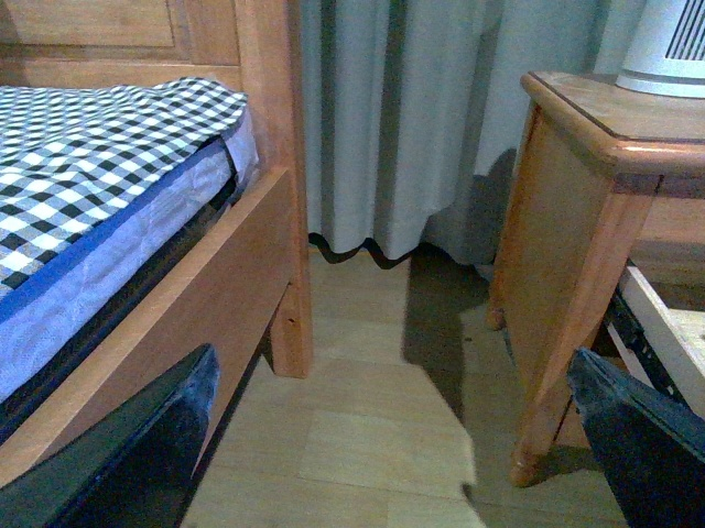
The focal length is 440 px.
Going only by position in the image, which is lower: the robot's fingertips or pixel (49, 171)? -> The robot's fingertips.
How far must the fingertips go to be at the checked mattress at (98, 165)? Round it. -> 0.28 m.
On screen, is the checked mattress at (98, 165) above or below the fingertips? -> Above.
